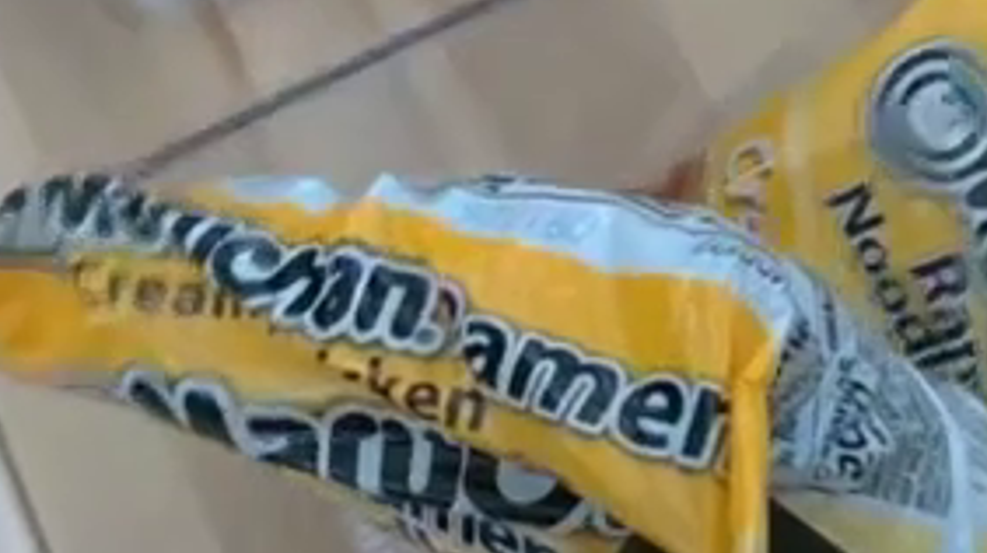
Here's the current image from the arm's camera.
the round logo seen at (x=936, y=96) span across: 1.8cm
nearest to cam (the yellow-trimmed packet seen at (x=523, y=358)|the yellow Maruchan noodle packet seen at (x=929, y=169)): the yellow-trimmed packet
